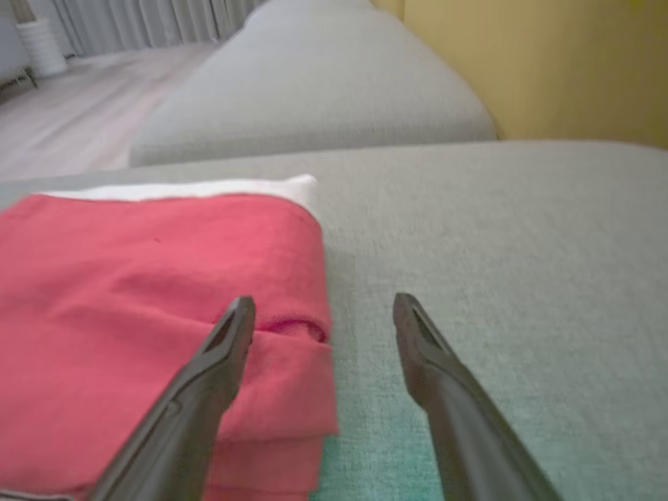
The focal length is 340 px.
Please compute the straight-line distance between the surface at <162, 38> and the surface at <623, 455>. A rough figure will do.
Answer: 154 in.
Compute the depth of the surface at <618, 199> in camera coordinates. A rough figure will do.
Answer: 10 in.
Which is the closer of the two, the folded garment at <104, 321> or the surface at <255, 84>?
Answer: The folded garment at <104, 321>.
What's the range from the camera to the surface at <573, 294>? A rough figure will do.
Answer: 7 in.
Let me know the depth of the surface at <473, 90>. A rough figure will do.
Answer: 24 in.
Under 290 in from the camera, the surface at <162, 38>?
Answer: Yes.
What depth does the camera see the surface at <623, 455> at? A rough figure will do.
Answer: 5 in.
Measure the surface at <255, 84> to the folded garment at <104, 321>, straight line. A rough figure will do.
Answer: 21 in.
